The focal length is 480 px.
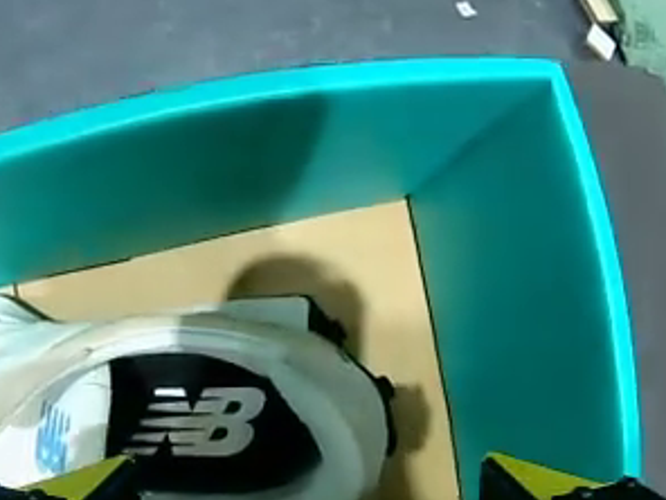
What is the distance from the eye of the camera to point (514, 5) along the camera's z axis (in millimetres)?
1264

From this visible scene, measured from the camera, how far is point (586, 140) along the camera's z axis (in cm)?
12.1

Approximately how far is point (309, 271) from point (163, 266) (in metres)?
0.072

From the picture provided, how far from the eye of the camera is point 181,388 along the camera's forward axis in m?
0.177

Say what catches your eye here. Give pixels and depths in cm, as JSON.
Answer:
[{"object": "cream shoe", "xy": [97, 426], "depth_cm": 12.5}]

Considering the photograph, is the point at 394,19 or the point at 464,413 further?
the point at 394,19

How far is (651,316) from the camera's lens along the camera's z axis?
0.282 metres

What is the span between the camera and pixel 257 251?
0.757 feet

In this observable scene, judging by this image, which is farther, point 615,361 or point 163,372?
point 163,372

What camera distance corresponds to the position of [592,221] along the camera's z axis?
0.387ft

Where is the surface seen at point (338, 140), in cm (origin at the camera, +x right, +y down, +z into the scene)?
(0.2, -3.3, 14.1)

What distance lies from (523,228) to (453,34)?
1.230 m

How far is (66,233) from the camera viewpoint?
157 mm

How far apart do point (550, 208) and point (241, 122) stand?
0.093m

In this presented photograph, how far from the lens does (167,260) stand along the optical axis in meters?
0.222

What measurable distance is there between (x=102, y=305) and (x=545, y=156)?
0.661 feet

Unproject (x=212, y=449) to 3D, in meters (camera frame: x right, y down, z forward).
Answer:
(-0.048, 0.079, 0.176)

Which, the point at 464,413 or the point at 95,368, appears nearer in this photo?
the point at 95,368
